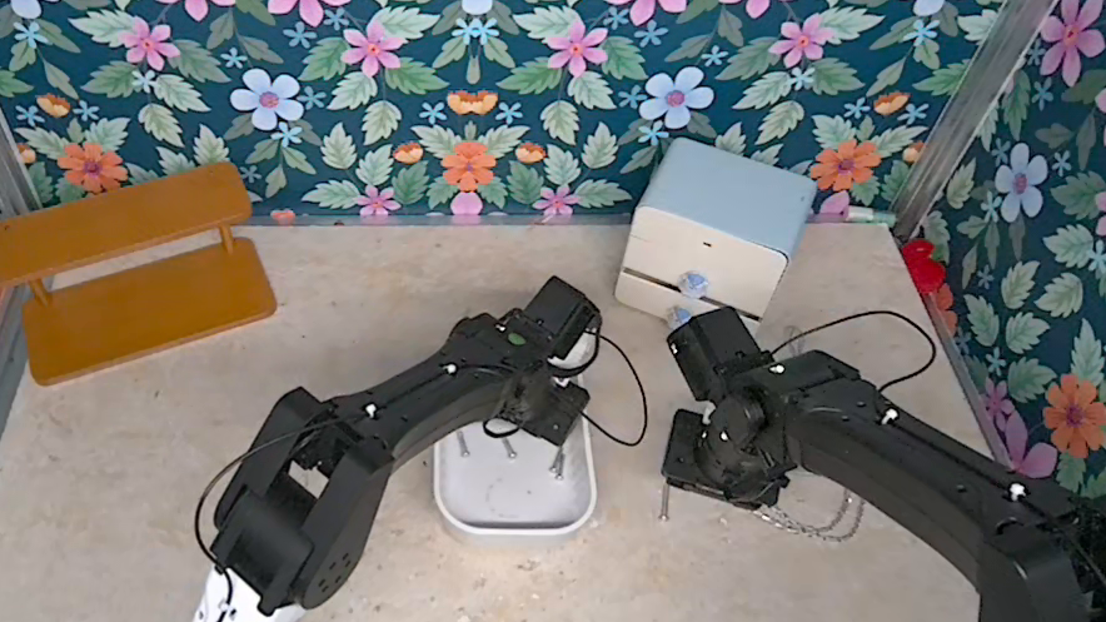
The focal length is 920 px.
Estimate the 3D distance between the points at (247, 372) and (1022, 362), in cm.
89.3
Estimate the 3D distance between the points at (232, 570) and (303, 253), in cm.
61.4
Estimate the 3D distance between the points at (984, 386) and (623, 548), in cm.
52.2
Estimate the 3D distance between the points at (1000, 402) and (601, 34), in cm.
63.8
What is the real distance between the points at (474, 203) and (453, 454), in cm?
38.6
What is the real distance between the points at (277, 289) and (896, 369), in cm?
75.7
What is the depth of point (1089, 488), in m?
0.942
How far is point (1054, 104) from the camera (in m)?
0.984
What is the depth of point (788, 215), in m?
1.019
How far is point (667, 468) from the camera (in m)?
0.826
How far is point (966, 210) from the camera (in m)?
1.139
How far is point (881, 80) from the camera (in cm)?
109.7
